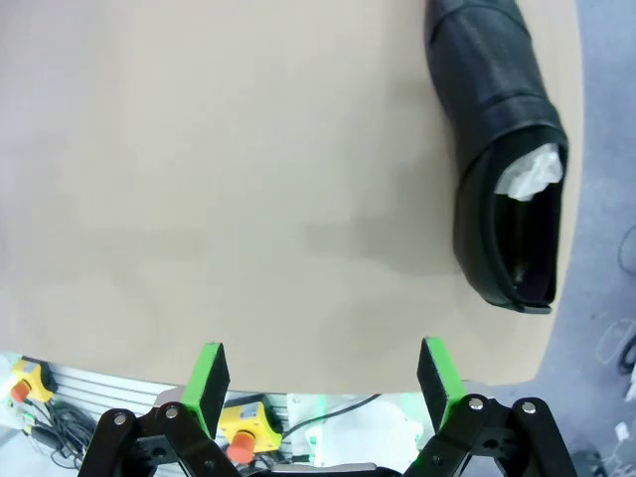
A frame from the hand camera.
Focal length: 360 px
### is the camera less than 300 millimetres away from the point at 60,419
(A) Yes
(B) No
(B)

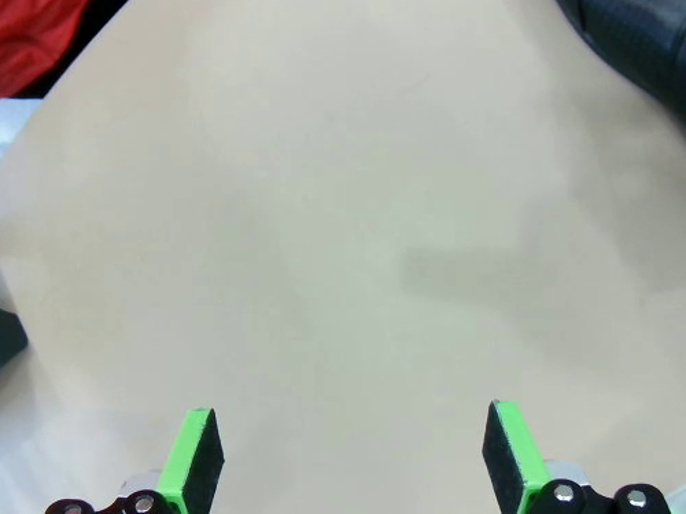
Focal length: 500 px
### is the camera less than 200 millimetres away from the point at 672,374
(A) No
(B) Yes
(A)

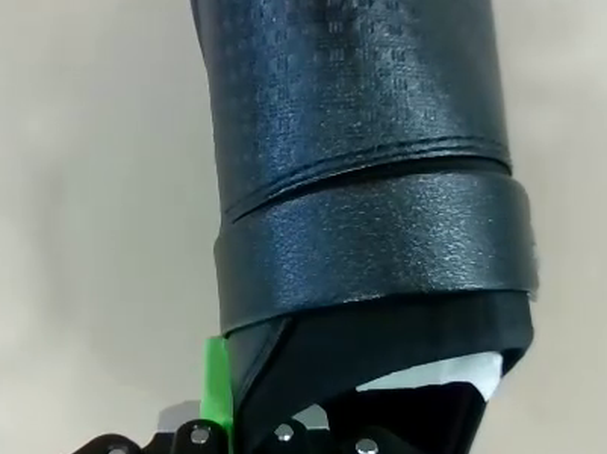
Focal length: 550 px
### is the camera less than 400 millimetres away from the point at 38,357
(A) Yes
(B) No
(A)

